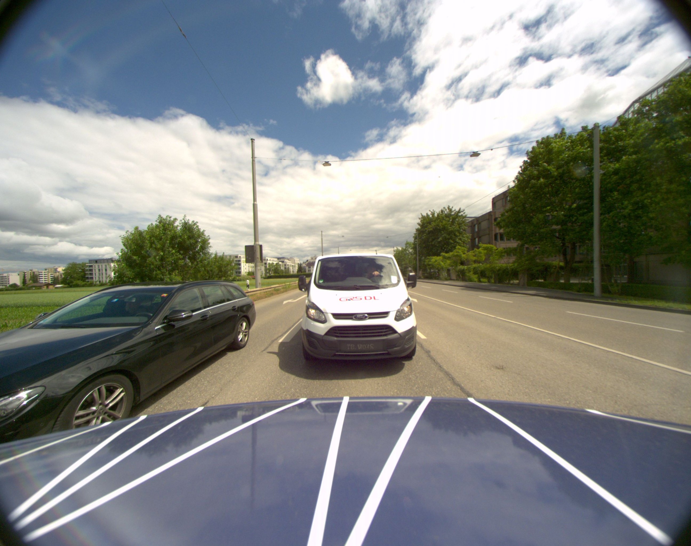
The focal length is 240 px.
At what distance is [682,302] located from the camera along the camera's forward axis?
12.8m

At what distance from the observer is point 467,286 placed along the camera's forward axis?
23.5 meters

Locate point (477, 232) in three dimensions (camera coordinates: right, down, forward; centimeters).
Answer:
(2878, -940, 5330)

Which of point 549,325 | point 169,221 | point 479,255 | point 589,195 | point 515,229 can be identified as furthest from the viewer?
point 479,255

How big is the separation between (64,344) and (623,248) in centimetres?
2319

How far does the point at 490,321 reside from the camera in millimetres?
7904

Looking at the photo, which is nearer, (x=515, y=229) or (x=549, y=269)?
(x=515, y=229)

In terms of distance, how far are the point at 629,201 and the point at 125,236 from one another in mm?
23538

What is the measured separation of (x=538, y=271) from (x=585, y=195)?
20.3ft

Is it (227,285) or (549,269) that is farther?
(549,269)

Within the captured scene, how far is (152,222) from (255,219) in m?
8.73

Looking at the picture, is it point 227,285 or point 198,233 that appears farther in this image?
point 227,285

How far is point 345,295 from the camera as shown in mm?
4006

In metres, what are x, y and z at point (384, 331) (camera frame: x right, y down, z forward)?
(0.54, 0.79, 3.44)

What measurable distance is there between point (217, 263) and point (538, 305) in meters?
15.3

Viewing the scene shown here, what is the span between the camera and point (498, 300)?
13.6 meters

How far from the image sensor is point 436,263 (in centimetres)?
4146

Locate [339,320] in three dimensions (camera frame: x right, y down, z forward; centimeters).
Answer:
(-11, 64, 351)

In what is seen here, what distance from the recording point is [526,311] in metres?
9.94

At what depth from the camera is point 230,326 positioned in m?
4.76

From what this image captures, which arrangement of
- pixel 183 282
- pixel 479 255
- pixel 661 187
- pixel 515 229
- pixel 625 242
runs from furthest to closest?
pixel 479 255, pixel 515 229, pixel 625 242, pixel 661 187, pixel 183 282

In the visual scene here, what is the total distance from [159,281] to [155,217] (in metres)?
2.11

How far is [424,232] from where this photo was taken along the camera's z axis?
52376mm
